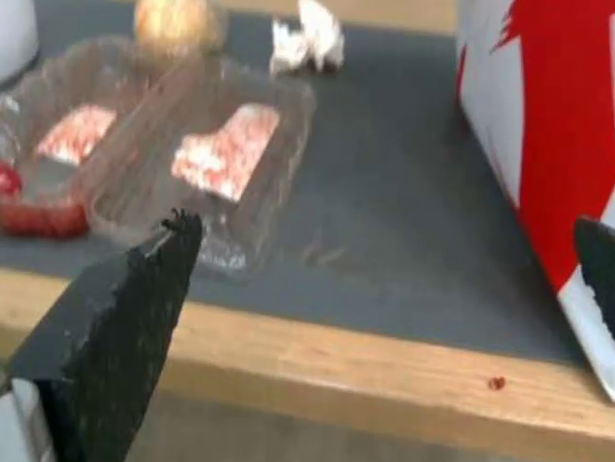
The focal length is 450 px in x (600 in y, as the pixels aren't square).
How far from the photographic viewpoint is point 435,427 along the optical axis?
0.694 ft

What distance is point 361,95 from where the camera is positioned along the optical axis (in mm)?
421

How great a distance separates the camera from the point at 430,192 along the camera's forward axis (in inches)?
12.48

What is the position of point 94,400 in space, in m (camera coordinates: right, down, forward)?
(-0.038, 0.023, 0.085)

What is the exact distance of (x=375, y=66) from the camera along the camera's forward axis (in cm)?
46.5

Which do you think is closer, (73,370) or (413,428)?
(73,370)

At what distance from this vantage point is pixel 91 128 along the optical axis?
369mm

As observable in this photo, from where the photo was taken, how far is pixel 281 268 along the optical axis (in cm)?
27.0

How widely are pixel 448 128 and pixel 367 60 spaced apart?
0.13 meters

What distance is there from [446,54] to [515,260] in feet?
0.89

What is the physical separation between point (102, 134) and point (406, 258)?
0.25 metres

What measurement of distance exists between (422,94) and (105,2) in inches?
17.02

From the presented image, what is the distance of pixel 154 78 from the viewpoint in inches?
17.03

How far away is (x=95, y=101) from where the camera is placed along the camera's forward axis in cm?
39.7

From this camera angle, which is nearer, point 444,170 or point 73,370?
point 73,370

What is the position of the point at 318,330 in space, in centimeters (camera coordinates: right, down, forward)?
(0.7, 3.9, 23.9)

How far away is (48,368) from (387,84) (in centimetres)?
39.8

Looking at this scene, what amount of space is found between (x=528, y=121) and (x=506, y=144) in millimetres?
29

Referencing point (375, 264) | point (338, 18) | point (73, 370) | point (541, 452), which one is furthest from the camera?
point (338, 18)

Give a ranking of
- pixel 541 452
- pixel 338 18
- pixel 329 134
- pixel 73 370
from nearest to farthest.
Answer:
pixel 73 370, pixel 541 452, pixel 329 134, pixel 338 18

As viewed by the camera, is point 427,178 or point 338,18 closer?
point 427,178

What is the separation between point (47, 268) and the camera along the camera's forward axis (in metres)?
0.28

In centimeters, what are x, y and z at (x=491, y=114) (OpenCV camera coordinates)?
(11.8, -5.6, 27.6)
